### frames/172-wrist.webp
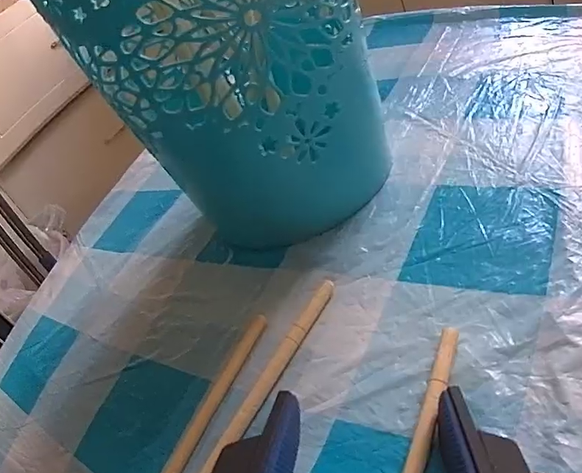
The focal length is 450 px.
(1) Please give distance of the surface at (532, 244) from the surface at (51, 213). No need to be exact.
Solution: About 1.06 m
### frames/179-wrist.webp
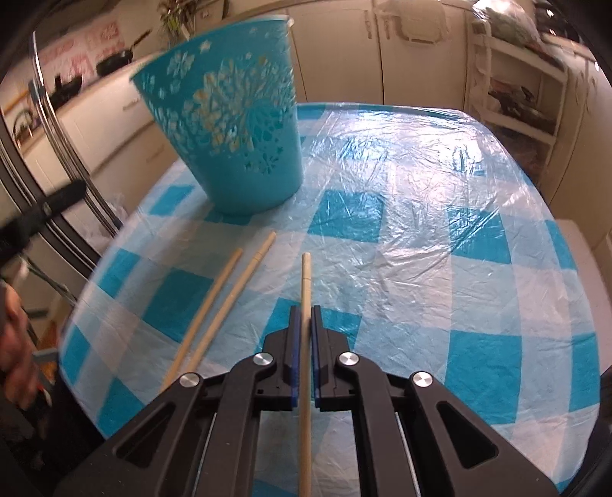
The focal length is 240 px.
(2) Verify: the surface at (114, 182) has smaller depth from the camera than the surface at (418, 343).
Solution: No
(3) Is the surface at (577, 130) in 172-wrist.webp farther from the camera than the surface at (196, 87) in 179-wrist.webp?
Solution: Yes
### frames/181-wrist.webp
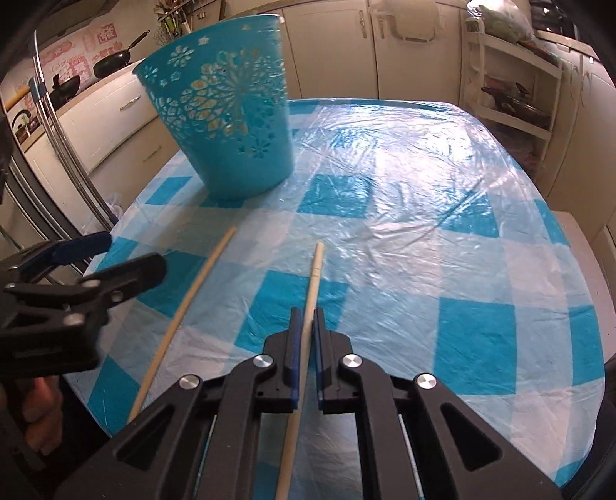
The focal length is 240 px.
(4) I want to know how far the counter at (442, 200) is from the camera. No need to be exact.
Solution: About 0.17 m
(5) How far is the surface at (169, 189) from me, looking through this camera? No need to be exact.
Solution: About 0.26 m
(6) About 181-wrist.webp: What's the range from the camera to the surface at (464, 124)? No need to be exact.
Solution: About 0.25 m
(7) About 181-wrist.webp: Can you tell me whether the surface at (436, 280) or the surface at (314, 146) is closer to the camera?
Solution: The surface at (436, 280)
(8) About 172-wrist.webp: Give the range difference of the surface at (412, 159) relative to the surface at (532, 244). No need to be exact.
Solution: About 0.07 m
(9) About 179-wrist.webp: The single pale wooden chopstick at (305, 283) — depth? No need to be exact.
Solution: About 0.14 m
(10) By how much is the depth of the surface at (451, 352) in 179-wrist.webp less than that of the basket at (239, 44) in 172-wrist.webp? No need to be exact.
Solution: 0.04 m
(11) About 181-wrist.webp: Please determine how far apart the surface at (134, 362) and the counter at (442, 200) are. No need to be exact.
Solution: About 0.27 m
